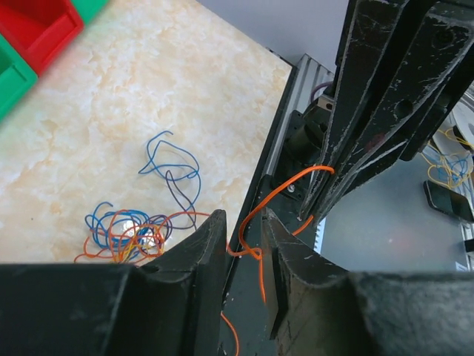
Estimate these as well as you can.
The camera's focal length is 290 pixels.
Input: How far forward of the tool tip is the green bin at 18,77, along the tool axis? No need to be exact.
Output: 221 mm
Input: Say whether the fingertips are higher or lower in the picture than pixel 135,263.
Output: higher
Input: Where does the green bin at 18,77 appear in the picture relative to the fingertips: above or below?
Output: above
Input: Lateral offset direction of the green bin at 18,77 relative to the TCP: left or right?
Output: left
